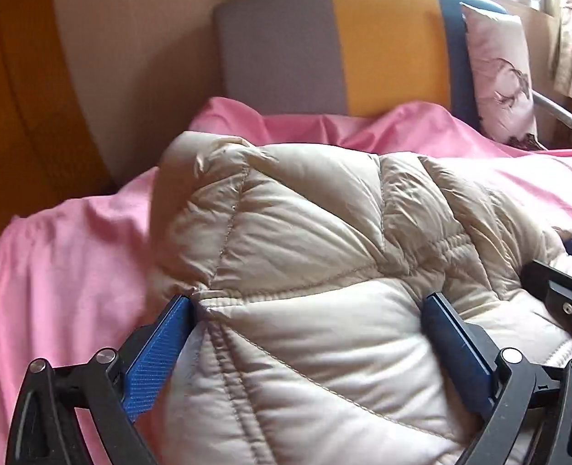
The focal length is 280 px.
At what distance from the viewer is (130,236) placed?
13.19 inches

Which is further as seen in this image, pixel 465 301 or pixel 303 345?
pixel 465 301

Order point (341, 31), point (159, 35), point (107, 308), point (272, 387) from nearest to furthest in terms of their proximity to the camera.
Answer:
point (272, 387), point (107, 308), point (341, 31), point (159, 35)

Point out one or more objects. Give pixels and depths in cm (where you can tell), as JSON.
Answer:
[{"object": "pink bedspread", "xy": [57, 271]}, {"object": "puffy beige quilted jacket", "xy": [308, 244], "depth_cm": 11.3}, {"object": "patterned pillow", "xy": [499, 69], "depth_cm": 65.7}]

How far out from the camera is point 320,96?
0.831 m

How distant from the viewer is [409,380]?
3.14 inches

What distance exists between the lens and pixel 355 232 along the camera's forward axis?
11.9 cm

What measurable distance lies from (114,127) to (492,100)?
5.278ft

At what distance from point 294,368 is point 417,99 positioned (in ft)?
3.309

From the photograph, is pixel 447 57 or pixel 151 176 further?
pixel 447 57

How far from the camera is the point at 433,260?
0.396 feet

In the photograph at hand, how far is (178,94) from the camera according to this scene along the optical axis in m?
1.044

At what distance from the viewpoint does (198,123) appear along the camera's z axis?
711 millimetres

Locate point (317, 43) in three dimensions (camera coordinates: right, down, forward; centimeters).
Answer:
(8.8, -59.5, 74.6)

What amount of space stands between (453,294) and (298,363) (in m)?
0.085

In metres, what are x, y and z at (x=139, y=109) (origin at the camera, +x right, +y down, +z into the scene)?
(-0.675, -0.539, 1.071)

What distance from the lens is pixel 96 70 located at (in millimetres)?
911

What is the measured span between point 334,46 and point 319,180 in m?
0.853
